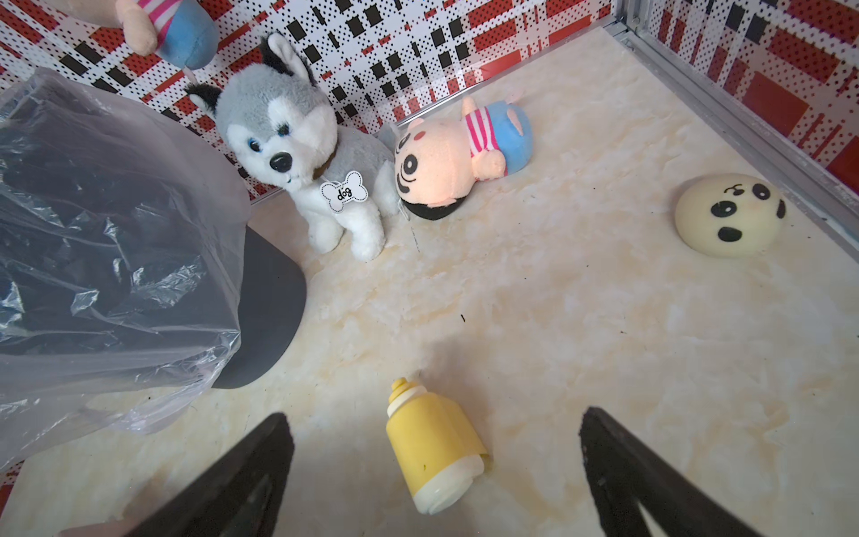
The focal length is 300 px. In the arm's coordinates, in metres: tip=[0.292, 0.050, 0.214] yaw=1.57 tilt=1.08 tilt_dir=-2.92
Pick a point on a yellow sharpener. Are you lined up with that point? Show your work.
Yellow sharpener: pixel (430, 446)
Going straight down, the gripper lands at: (525, 460)
Gap right in the picture ~ -0.053 m
Gap up in the picture ~ 0.005 m
Picture right, in the arm's axes = (cos(yaw), sin(yaw)) = (cos(1.57), sin(1.57)) = (0.001, 1.000)
Picture up, in the arm's axes = (-sin(yaw), cos(yaw)) = (-1.000, 0.001)
Move = gap right * picture right + gap up * picture up = -0.053 * (0.001, 1.000) + 0.005 * (-1.000, 0.001) = (-0.005, -0.053) m
New position = tip + move = (0.292, 0.050) + (-0.005, -0.053) = (0.287, -0.003) m
Distance to move = sqrt((-0.005)**2 + (-0.053)**2) = 0.053 m
Lined up (within 0.02 m)? 0.053 >= 0.02, so no
